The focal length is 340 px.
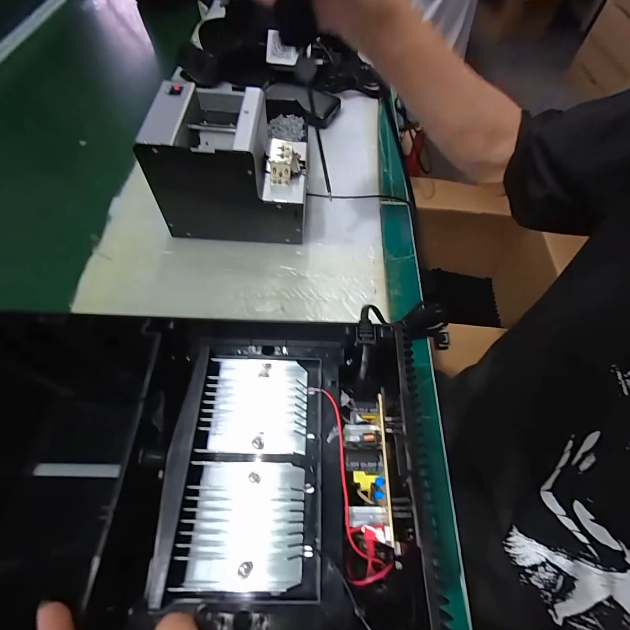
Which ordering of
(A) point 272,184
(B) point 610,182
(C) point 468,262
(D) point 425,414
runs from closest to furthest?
(B) point 610,182, (D) point 425,414, (A) point 272,184, (C) point 468,262

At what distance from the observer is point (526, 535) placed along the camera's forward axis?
0.942ft

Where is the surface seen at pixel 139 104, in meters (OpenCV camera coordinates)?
(-0.647, -0.777, 1.235)

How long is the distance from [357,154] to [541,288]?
3.030 feet

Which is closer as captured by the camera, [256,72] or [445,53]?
[445,53]

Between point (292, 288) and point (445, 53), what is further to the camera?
point (292, 288)

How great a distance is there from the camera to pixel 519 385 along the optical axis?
384mm

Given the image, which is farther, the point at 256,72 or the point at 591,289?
the point at 256,72

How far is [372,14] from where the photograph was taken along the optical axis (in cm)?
24.6

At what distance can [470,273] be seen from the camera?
122.5 centimetres

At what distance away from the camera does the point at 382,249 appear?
47.1cm

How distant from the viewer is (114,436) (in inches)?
12.80

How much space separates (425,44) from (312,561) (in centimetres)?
40.2

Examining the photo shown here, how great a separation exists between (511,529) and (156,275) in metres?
0.472

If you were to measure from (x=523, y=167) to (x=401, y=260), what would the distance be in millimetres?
182

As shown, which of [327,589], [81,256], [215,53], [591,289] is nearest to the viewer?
[327,589]

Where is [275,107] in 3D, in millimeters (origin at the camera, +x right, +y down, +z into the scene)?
(-65, -340, 547)

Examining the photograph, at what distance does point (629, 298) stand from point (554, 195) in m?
0.103

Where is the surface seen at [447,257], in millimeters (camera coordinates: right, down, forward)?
(483, -212, 1215)

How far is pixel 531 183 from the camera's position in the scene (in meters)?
0.317

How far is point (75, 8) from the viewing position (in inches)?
40.28

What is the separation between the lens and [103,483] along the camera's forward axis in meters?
0.308

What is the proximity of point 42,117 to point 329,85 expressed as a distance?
1.007 meters
